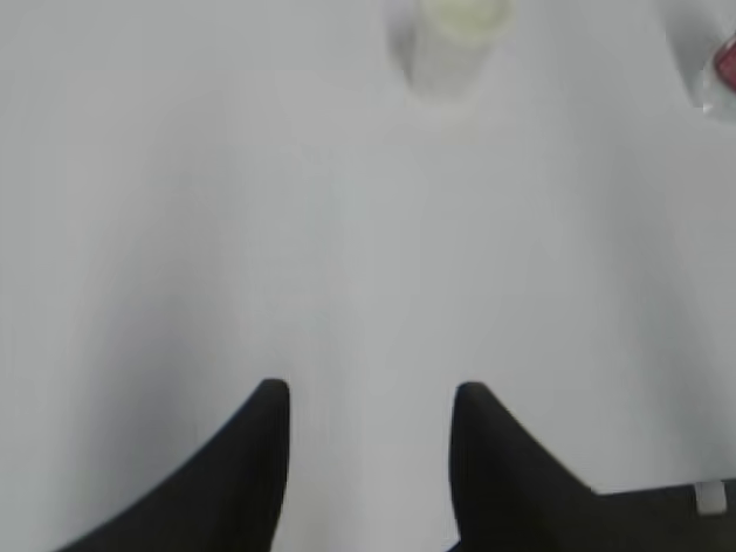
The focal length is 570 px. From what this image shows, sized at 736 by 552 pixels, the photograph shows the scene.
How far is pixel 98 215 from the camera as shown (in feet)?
1.318

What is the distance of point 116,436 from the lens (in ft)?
1.139

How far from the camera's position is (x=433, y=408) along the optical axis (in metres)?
0.373

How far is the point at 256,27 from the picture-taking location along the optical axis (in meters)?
0.484

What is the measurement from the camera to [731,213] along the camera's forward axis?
0.458 m

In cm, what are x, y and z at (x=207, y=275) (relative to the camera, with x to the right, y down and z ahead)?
(-11.0, 0.0, 39.4)

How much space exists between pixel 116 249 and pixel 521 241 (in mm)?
288

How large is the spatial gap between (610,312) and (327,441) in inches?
8.59

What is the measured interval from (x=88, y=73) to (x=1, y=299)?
190 mm

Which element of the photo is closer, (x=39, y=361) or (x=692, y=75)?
(x=39, y=361)

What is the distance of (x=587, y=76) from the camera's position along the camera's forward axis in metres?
0.501

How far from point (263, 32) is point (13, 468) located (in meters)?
0.368

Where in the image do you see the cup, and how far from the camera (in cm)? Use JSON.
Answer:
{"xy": [454, 36], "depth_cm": 41.5}

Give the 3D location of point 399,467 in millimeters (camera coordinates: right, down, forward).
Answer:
(19, 116, 356)

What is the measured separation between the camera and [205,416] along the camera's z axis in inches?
14.05

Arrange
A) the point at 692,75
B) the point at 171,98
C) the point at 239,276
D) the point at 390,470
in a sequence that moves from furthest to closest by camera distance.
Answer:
the point at 692,75
the point at 171,98
the point at 239,276
the point at 390,470

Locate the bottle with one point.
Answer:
(724,71)

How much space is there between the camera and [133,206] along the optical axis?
40.8 cm

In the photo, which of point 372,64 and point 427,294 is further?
point 372,64
